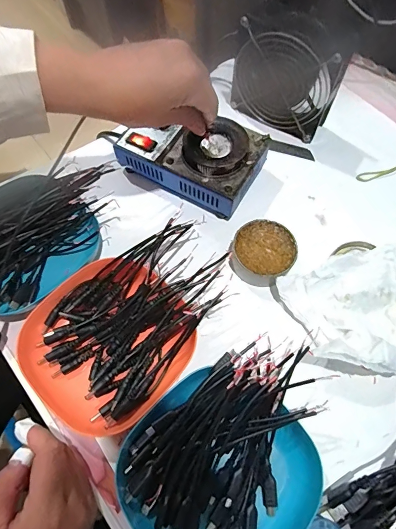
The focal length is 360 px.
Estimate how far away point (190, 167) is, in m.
0.377
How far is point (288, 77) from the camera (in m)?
0.400
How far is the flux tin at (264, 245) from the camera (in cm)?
37.2
